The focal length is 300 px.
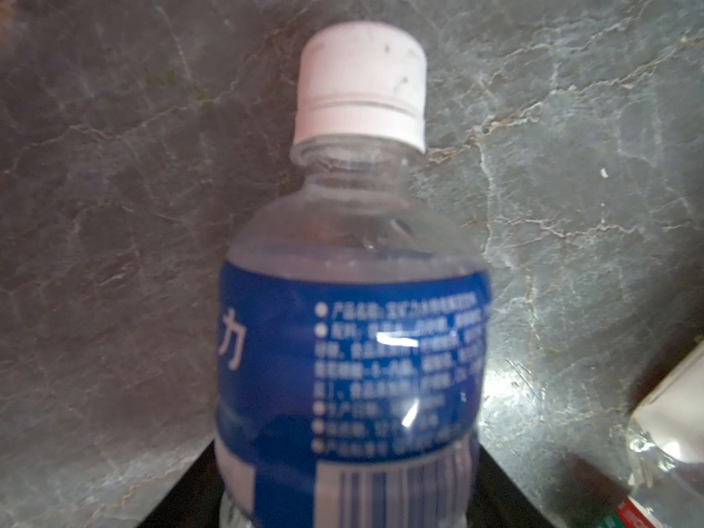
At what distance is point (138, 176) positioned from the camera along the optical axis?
96mm

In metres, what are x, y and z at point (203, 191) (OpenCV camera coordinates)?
(-0.051, -0.023, 0.099)

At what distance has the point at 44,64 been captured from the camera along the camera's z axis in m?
0.089

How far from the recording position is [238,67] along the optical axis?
0.096 m

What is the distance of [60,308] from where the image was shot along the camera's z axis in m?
0.097

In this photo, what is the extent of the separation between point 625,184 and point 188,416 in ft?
0.599

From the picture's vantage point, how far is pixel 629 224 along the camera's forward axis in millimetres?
119

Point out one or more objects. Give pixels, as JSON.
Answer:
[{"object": "blue-label bottle", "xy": [352, 365]}]

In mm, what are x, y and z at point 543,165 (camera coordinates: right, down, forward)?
(71, -34, 113)

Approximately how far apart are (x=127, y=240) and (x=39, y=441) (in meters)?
0.073

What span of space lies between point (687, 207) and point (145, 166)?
0.202 m

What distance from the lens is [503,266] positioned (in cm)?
11.5

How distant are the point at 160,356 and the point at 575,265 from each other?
0.517 feet

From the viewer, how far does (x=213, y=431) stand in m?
0.107

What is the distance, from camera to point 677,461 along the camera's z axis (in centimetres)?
13.3
